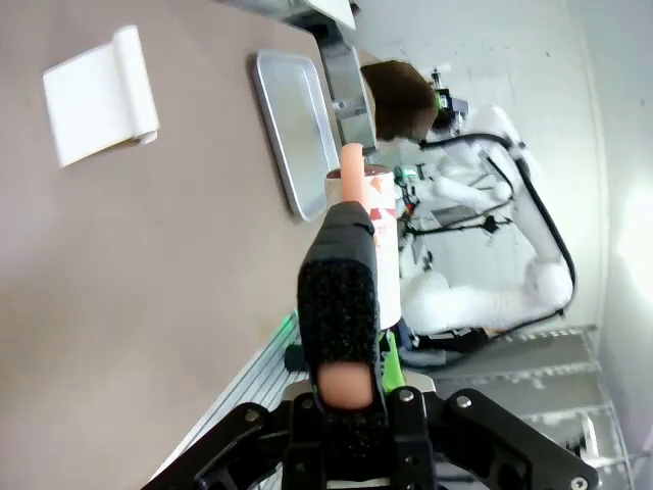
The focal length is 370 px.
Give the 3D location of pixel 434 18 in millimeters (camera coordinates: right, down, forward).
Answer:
(1091, -2664, 3304)

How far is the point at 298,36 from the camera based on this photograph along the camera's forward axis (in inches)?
33.68

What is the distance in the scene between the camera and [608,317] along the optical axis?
3245 millimetres

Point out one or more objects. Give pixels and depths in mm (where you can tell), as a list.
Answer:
- table (153, 265): 408 mm
- lint roller (377, 231)

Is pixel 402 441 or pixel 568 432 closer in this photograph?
pixel 402 441

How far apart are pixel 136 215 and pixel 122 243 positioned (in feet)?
0.128

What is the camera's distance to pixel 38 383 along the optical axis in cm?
24.9

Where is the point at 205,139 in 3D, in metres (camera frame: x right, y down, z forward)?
(-0.193, -0.187, 0.510)

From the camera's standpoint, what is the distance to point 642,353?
236.3cm

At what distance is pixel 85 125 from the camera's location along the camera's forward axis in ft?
0.934

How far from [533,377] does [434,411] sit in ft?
13.846

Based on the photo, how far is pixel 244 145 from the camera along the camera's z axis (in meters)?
0.605

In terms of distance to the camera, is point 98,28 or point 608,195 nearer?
point 98,28

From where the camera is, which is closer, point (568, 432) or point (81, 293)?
point (81, 293)

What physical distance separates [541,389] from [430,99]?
378.1cm

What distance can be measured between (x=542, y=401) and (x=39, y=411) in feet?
13.126

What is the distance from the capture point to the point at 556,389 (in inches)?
128.30

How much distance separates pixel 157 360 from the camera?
1.301 feet
